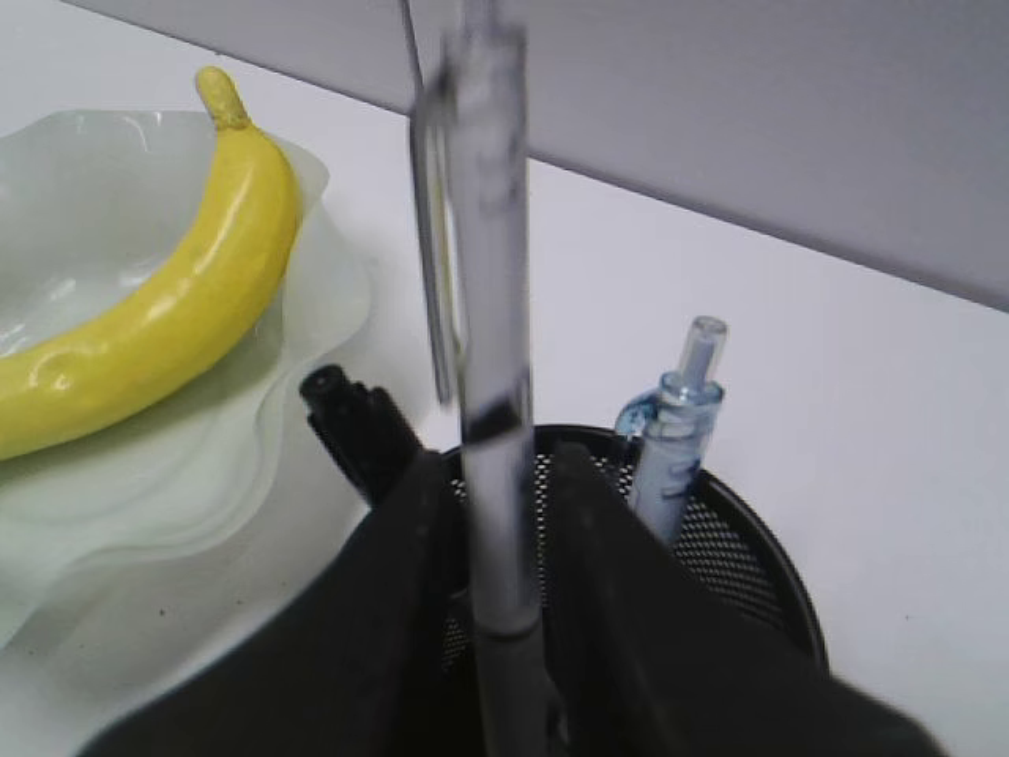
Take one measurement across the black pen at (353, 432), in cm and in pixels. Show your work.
Real span ≈ 1.4 cm
Edges: (326, 451), (395, 404)
Span in pixels = √((395 − 326)² + (451 − 404)²) = 83 px
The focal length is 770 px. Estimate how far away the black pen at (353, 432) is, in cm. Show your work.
Distance from the camera = focal length × real span / span in pixels = 770 × 1.4 / 83 = 13.0 cm
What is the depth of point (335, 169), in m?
0.370
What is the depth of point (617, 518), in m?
0.096
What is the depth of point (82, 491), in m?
0.260
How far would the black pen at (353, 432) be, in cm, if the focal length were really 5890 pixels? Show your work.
Distance from the camera = focal length × real span / span in pixels = 5890 × 1.4 / 83 = 99.3 cm
